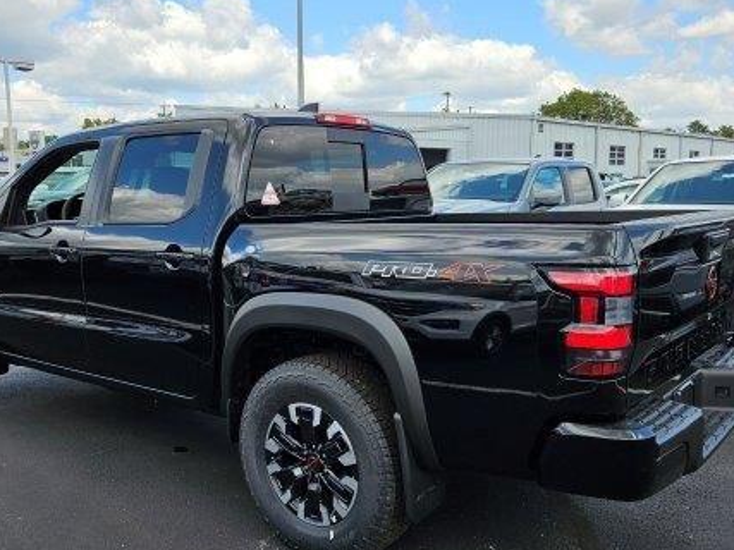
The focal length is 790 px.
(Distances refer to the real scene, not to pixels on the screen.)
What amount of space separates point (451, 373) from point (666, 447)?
750 millimetres

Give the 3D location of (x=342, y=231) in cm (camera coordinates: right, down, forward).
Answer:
(-10, -17, 316)

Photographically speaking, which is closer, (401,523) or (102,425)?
(401,523)

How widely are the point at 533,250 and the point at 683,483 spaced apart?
2114 millimetres

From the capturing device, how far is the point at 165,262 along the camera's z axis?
3713 millimetres

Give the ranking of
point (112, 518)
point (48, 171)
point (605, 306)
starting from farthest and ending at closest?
1. point (48, 171)
2. point (112, 518)
3. point (605, 306)

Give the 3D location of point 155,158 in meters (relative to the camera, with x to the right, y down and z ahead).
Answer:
(-1.06, -0.58, 3.93)

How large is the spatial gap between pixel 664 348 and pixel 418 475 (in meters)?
1.03

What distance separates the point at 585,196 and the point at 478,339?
815cm

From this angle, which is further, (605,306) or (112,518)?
(112,518)

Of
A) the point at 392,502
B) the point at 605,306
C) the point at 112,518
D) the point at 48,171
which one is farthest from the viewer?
the point at 48,171

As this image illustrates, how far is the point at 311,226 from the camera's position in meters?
3.26

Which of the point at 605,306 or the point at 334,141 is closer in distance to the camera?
the point at 605,306

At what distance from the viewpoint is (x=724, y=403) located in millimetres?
3241

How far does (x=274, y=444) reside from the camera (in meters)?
3.34

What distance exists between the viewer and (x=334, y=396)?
3070 millimetres

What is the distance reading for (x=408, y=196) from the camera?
15.1 ft

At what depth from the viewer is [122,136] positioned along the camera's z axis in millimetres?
4077

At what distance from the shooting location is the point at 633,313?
103 inches

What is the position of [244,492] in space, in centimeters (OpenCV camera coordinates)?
(-62, 110, 396)

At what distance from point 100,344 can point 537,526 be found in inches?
93.1

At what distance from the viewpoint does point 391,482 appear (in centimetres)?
299

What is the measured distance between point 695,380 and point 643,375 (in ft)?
1.56
